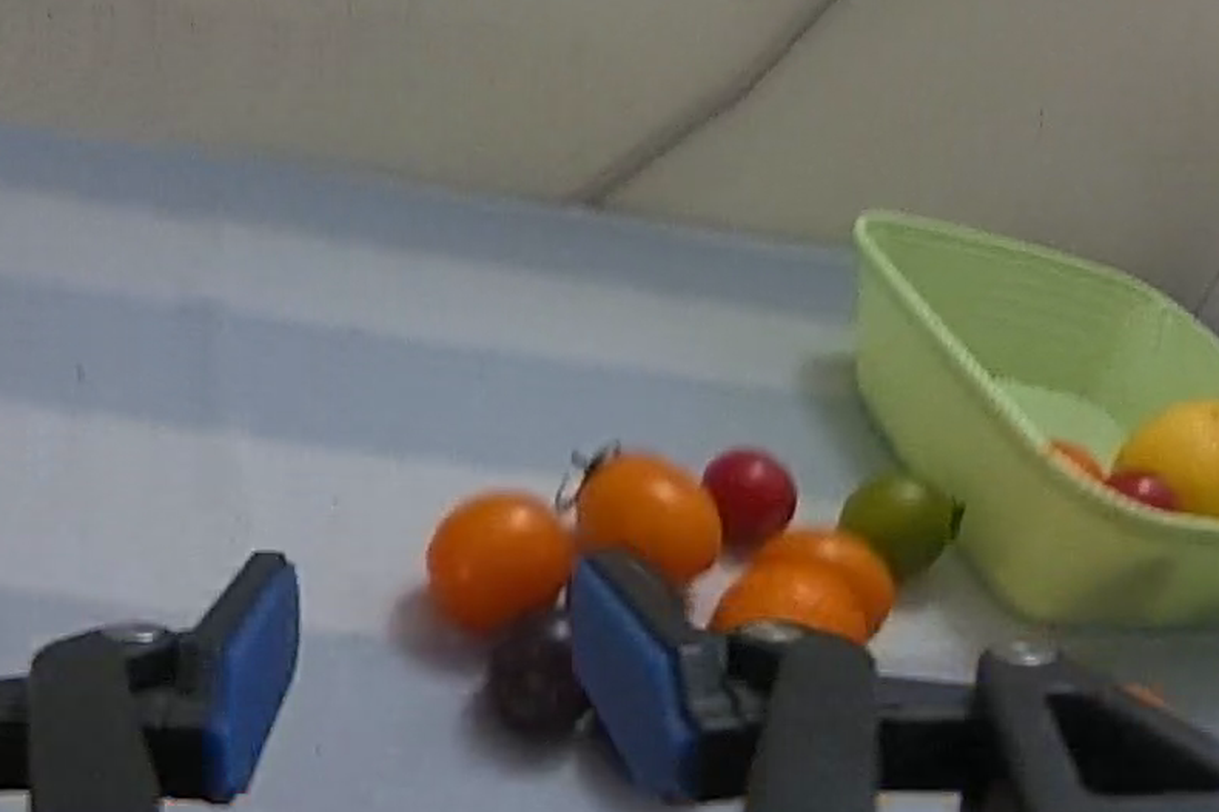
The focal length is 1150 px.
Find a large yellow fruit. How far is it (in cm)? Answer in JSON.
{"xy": [1205, 464], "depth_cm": 29.5}
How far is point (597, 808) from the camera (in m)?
0.210
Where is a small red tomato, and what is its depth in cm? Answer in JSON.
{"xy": [751, 495], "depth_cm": 28.6}
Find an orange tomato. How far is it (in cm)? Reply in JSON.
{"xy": [497, 560], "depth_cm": 23.2}
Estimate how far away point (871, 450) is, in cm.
35.6
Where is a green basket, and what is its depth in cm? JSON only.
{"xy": [933, 333], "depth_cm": 31.3}
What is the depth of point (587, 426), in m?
0.328
